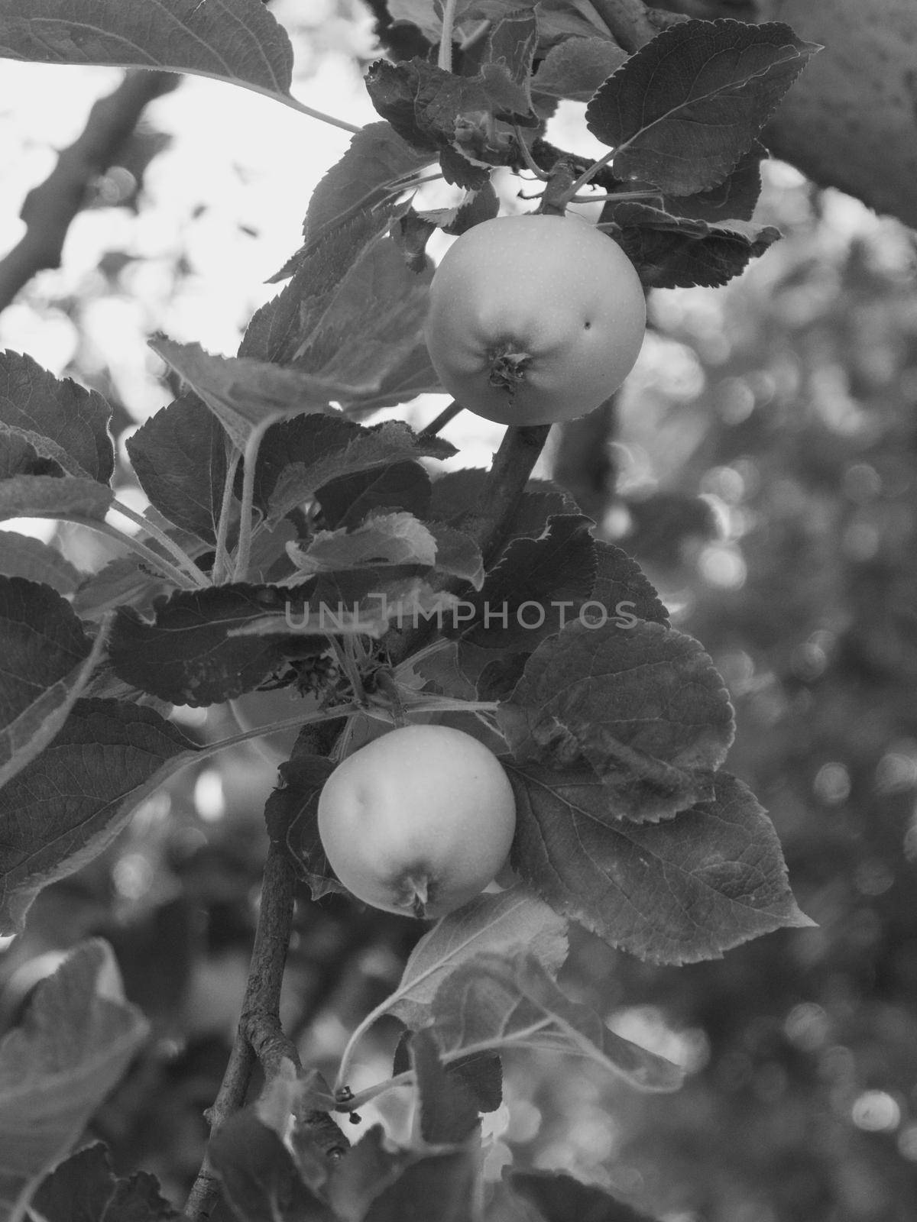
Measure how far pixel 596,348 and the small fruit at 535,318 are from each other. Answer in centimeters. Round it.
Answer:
Approx. 2 cm.
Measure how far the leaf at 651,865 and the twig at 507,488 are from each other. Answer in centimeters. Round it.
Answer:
Approx. 10 cm.
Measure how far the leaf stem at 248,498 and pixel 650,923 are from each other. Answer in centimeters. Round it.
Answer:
Approx. 13 cm.
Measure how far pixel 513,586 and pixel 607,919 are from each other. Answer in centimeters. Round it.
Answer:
Approx. 8 cm.
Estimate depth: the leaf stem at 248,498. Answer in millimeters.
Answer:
Approx. 448 mm.
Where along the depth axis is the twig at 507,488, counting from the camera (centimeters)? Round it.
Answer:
Approx. 49 cm.
